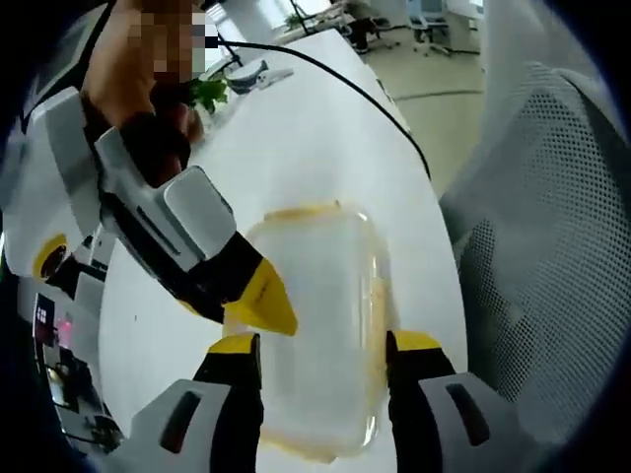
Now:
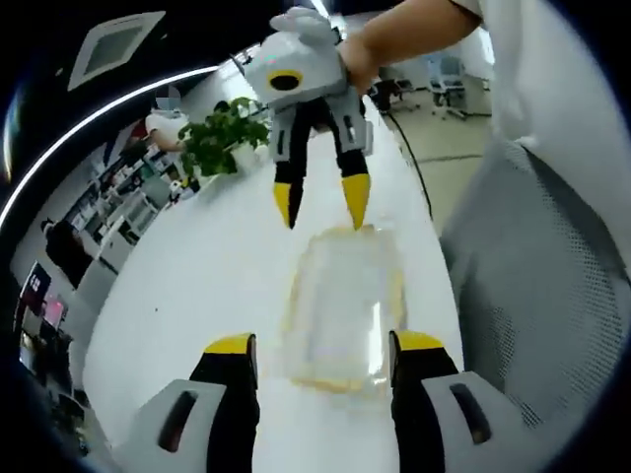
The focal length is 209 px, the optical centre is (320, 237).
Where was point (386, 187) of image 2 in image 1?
[363, 131]
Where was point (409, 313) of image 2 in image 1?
[399, 322]
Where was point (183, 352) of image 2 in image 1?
[165, 363]
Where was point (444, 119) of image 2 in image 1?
[426, 56]
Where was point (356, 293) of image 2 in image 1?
[326, 291]
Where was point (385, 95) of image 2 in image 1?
[360, 34]
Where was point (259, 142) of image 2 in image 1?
[215, 101]
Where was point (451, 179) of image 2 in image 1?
[439, 116]
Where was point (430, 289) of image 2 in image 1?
[428, 284]
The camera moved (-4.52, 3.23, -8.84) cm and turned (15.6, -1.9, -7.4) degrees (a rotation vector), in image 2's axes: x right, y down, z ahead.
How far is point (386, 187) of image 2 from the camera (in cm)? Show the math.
In image 1: (363, 131)
Lens distortion: too large to triangulate
Depth ≈ 40.2 cm
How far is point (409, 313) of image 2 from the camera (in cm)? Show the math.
In image 1: (399, 322)
Lens distortion: too large to triangulate
Depth ≈ 22.4 cm
